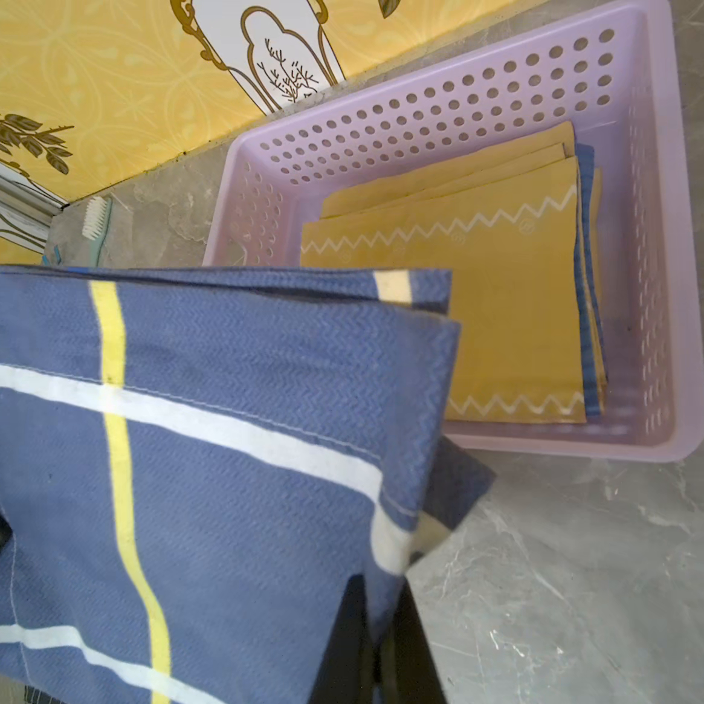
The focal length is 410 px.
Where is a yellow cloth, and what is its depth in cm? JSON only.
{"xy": [352, 200], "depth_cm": 39.0}
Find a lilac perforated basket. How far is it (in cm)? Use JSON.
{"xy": [589, 69], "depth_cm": 28.3}
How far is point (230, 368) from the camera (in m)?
0.109
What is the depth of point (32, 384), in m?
0.149
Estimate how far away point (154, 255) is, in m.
0.533
